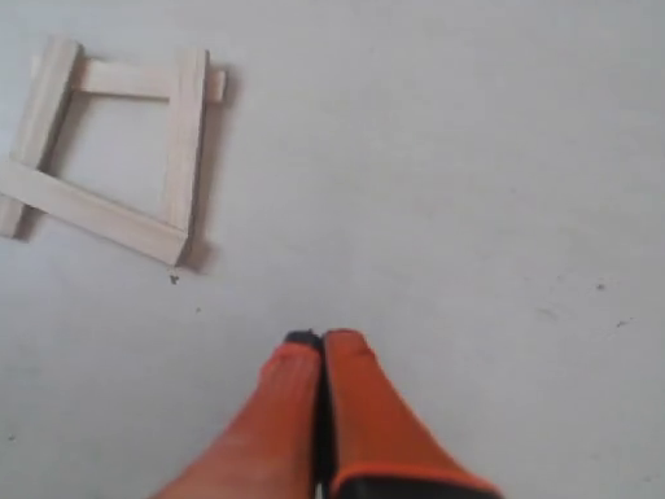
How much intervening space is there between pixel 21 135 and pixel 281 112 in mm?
149

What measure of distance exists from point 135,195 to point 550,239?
0.726 feet

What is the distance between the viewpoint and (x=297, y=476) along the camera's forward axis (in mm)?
73

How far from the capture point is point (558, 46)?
34.9 cm

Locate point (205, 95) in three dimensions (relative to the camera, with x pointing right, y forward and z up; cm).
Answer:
(-7.2, 35.5, 8.7)

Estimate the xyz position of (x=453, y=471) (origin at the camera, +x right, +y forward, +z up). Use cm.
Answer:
(1.4, 7.6, -2.5)

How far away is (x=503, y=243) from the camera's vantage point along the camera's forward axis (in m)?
0.329

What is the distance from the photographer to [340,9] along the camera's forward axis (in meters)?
0.364

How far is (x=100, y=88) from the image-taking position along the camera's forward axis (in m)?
0.363

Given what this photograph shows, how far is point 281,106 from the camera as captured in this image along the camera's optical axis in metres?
0.353

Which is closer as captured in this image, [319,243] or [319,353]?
[319,353]

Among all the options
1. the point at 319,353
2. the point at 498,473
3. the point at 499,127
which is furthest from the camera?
the point at 499,127

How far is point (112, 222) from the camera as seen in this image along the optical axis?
346mm

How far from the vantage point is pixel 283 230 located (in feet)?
1.108

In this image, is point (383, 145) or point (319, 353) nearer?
point (319, 353)

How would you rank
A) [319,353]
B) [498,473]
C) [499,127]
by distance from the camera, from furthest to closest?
[499,127]
[498,473]
[319,353]

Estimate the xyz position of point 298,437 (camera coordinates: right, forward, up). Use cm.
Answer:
(-0.4, 8.2, -2.3)

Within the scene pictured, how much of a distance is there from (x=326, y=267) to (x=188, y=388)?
0.091m

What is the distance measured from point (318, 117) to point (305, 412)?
0.913 ft

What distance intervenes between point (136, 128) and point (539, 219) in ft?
0.738

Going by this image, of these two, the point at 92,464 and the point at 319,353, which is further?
the point at 92,464

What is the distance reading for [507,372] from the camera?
31.5cm

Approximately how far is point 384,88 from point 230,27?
9.8 centimetres
